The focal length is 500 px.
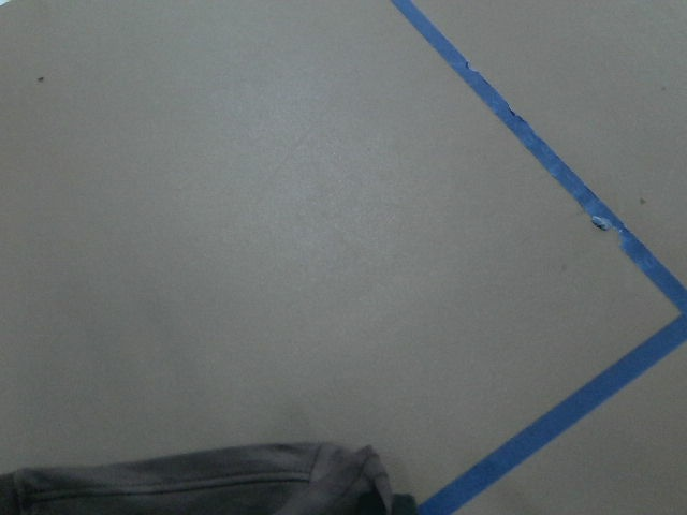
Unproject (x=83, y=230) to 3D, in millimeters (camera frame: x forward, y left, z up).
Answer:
(269, 142, 14)

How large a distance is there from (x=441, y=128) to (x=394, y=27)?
0.257 ft

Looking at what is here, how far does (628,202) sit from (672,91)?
0.077 metres

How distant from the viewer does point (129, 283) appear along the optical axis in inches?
10.06

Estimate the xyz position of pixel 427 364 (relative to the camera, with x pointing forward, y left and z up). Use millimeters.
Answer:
(230, -38, -50)

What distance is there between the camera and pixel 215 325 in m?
0.244

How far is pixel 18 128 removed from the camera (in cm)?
29.7

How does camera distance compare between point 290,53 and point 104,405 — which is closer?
point 104,405

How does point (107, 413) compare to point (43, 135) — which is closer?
point (107, 413)

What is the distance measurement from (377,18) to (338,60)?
39mm

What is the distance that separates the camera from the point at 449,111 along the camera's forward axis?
279 millimetres

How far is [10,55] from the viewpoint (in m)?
0.318

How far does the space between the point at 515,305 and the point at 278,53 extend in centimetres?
20.3

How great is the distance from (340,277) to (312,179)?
0.058 meters

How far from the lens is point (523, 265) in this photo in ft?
0.800

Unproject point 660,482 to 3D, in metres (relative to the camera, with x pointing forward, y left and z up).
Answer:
(0.206, -0.132, -0.095)

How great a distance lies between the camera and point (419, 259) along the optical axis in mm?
249

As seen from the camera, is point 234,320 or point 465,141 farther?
point 465,141

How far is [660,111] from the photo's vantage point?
0.885 feet

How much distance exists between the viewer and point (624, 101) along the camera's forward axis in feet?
0.897

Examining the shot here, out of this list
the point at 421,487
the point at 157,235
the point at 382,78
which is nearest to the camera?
the point at 421,487

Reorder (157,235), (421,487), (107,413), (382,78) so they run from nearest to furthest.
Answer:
1. (421,487)
2. (107,413)
3. (157,235)
4. (382,78)

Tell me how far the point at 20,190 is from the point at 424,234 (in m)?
0.228
